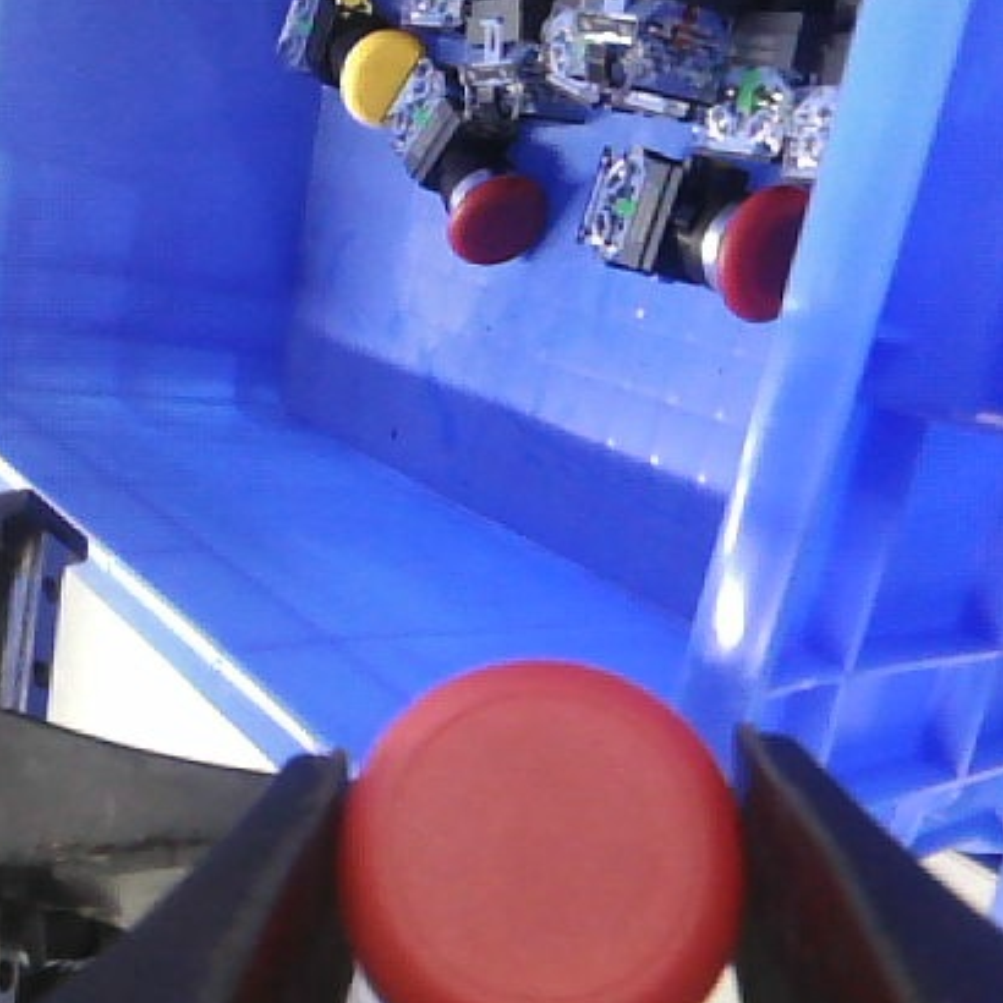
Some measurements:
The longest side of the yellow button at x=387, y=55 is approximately 0.036 metres.
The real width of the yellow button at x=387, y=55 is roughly 0.024 metres.
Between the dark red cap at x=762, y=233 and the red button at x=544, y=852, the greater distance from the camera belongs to the dark red cap.
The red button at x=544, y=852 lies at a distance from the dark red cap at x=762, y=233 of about 0.272 metres.
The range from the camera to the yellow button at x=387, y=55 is 0.467 metres.
